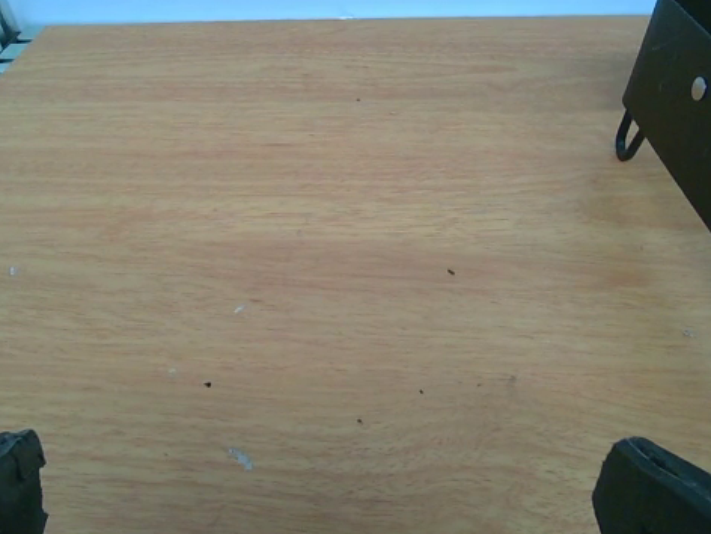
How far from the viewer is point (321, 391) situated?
0.198 m

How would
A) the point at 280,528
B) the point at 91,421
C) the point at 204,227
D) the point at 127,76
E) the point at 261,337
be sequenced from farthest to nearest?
1. the point at 127,76
2. the point at 204,227
3. the point at 261,337
4. the point at 91,421
5. the point at 280,528

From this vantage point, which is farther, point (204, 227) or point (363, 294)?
point (204, 227)

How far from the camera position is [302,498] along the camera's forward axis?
6.83 inches

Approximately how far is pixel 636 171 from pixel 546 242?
0.067 metres

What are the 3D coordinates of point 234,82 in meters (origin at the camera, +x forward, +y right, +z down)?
(0.338, -0.071, -0.108)

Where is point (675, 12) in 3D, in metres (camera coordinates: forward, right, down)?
(0.225, 0.119, -0.094)

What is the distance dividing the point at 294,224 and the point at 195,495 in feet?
0.396

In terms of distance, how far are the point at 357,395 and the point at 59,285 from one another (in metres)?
0.131

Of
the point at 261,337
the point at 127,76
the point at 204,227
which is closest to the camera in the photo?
the point at 261,337

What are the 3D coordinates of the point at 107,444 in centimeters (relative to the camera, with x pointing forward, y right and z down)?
(18.5, -8.0, 5.7)

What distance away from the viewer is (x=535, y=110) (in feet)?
1.015

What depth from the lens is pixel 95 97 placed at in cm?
33.3

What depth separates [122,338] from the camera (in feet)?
0.702

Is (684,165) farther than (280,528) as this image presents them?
Yes

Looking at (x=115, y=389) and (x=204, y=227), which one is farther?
(x=204, y=227)

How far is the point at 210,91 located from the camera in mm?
333

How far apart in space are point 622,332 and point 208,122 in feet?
0.729

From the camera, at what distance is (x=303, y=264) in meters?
0.238

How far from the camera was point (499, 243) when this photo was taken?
0.244 m

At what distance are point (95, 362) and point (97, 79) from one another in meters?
0.214

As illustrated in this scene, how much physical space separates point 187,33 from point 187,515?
0.318 metres

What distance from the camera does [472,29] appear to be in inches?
14.66
